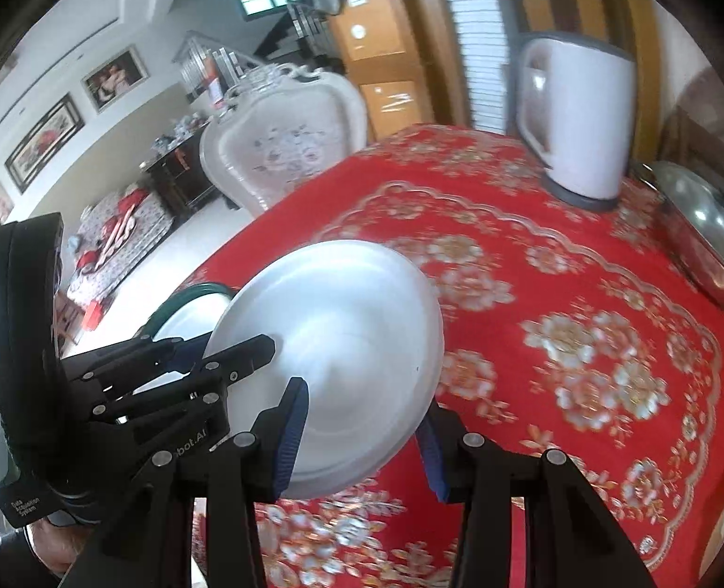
Does the green-rimmed plate near 191,311 lie farther from the camera than the bowl near 341,358? Write 1 for yes and 0 for no.
Answer:
1
Does the surface at 314,286 lie farther from the camera than the surface at 204,278? Write 1 for yes and 0 for no.
Answer:
0
Does the surface at 171,276 lie farther from the camera than the surface at 518,390? Write 1 for yes and 0 for no.
Answer:
1
Does the surface at 274,452 lie farther from the camera than the surface at 593,418? Write 1 for yes and 0 for no.
Answer:
0
Roughly how far is the green-rimmed plate near 191,311 from the bowl near 341,358 in the actual scene?
Answer:
~7.8in
What depth does the camera see the surface at 335,238 at?
Answer:
About 15.1in.
Could you tell me how far apart the surface at 274,452 and the surface at 171,276 really are?
Answer:
Estimated: 98.4in.
